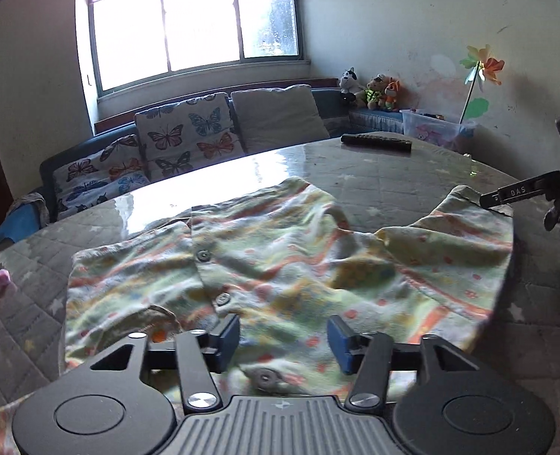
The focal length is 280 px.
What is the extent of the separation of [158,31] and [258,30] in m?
1.00

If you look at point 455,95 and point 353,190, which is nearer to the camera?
point 353,190

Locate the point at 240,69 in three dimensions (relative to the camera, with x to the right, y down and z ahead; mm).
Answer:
(-381, -1523, 2334)

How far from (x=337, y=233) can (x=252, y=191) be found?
17.6 cm

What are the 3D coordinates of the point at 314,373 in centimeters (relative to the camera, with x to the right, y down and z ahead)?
(2.1, 8.7, 15.0)

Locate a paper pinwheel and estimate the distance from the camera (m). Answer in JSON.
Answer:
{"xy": [482, 68], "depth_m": 1.000}

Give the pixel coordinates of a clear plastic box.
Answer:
(431,128)

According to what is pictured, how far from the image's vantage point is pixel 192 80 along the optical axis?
2.18 metres

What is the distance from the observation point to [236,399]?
57 millimetres

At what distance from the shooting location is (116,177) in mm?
1409

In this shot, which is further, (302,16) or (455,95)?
(302,16)

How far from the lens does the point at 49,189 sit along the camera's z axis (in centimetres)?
127.3

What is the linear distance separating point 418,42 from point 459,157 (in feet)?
5.08

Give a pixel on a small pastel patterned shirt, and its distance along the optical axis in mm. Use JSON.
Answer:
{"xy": [282, 267], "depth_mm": 252}

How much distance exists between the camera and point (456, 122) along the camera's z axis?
1.42 metres

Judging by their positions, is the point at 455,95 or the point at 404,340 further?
the point at 455,95

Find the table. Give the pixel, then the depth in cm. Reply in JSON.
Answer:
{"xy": [376, 176], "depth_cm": 42.4}

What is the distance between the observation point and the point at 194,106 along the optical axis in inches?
61.54

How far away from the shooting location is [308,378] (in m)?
0.15

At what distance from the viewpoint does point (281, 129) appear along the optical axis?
1785 millimetres

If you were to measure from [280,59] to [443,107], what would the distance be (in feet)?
5.83
